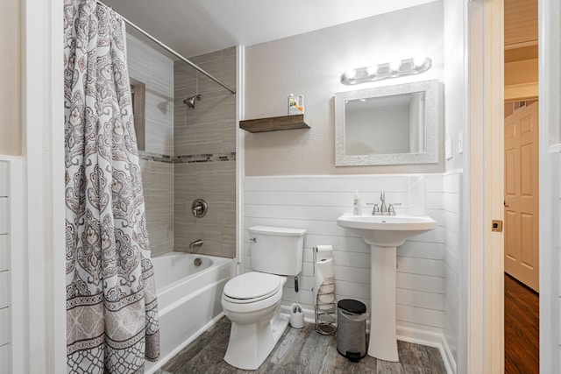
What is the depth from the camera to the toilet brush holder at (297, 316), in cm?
188.2
